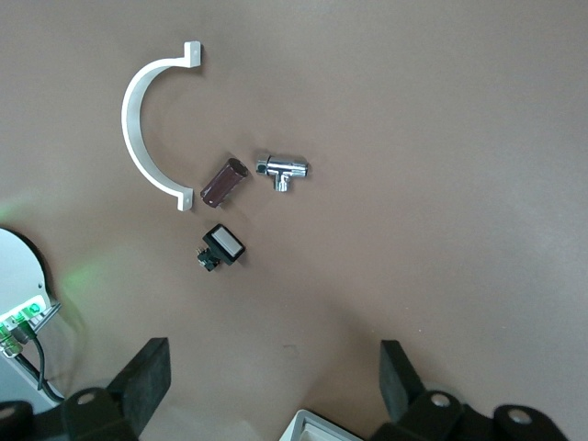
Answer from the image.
Input: how far do I still have to push forward to be even with the brown block
I need it in centimeters.
Output: Roughly 27.0 cm.
Input: What lateral offset separates the white curved clamp from the gripper's fingertips? I need it in centimeters.
Output: About 19.2 cm to the left.
Input: I want to know the distance between the gripper fingertips and the chrome tee fitting. I need it in centimeters.
Output: 27.2 cm from the fingertips.
